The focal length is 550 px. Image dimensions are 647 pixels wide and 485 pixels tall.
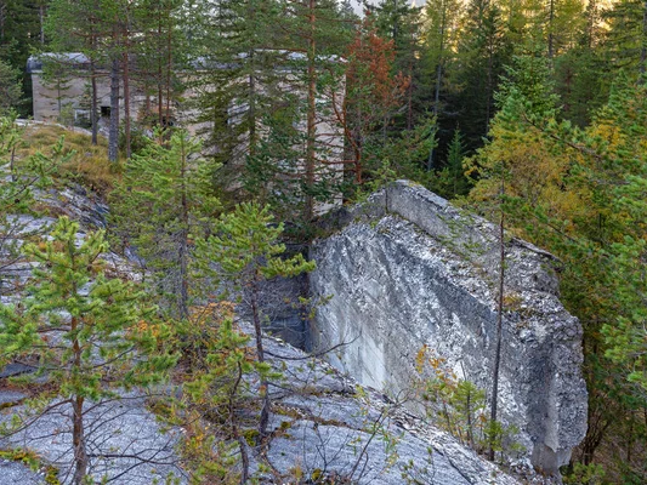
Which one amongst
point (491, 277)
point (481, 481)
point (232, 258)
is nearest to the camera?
point (232, 258)

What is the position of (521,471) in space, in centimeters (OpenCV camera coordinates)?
(347, 401, 966)

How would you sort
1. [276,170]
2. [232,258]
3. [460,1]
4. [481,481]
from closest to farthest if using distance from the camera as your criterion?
1. [232,258]
2. [481,481]
3. [276,170]
4. [460,1]

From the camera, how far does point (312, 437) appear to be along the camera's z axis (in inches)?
300

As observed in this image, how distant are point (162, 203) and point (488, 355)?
270 inches

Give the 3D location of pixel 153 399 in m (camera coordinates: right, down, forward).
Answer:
(-2.37, 2.19, 7.62)

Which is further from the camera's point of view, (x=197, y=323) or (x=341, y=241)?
(x=341, y=241)

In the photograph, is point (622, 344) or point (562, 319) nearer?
point (622, 344)

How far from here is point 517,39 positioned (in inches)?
1269

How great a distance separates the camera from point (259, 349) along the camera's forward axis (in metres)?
6.57

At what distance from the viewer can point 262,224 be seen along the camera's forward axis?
6.24 m

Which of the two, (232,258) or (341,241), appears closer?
(232,258)

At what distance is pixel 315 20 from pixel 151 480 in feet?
53.0

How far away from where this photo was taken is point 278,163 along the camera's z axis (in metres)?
19.7

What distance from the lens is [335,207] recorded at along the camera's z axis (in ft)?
64.6

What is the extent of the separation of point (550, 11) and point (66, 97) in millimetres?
29499

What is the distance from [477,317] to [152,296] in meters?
6.54

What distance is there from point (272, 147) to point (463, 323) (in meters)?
10.2

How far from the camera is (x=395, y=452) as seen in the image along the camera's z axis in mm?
7031

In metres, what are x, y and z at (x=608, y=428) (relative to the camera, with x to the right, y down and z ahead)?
(7.18, 4.69, 13.89)

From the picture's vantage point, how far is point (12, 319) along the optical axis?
3858mm

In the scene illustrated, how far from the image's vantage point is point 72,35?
20588mm

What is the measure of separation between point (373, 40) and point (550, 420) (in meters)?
16.7
